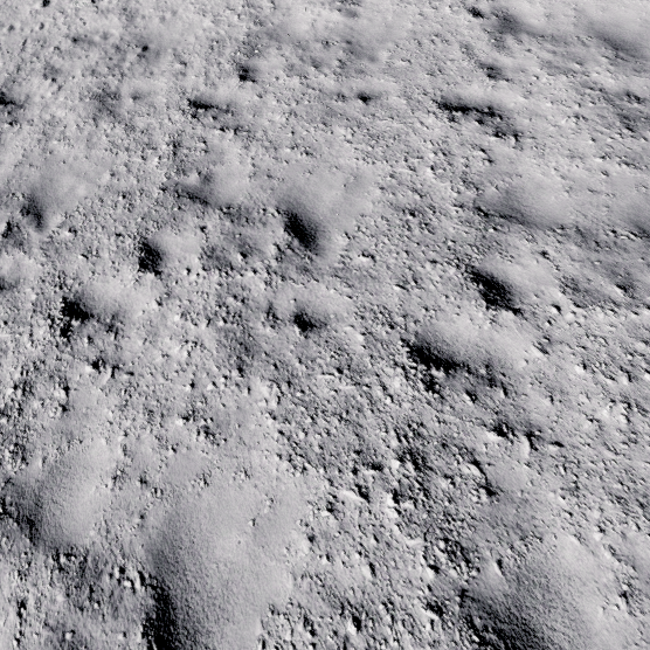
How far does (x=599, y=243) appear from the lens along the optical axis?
4.08m

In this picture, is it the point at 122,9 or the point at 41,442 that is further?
the point at 122,9

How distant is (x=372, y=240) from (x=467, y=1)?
18.9ft

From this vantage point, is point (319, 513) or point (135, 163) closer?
point (319, 513)

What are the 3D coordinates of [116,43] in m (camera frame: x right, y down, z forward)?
(-4.24, -5.70, 8.01)

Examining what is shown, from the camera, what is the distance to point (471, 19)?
676 cm

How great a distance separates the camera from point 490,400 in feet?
10.9

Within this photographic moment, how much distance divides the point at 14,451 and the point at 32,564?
112 cm

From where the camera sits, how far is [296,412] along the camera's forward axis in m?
3.50

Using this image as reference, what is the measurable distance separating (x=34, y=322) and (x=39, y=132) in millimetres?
4249

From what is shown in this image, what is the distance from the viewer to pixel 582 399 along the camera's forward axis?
3215 millimetres

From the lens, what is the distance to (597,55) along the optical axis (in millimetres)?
5828

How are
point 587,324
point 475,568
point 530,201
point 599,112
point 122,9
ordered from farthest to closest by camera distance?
point 122,9
point 599,112
point 530,201
point 587,324
point 475,568

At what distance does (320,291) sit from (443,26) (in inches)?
232

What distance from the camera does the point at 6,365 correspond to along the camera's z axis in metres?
4.26

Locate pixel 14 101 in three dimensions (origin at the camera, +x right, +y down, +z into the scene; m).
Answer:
(-5.83, -4.19, 7.38)

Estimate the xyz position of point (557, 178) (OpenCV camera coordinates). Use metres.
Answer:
(2.91, -1.82, 4.71)

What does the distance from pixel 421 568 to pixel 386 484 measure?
0.64 metres

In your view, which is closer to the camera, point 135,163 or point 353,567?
point 353,567

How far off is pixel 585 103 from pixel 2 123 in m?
9.64

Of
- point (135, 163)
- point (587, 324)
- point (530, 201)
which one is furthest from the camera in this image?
point (135, 163)

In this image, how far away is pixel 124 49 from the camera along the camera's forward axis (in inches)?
309

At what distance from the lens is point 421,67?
20.6 feet
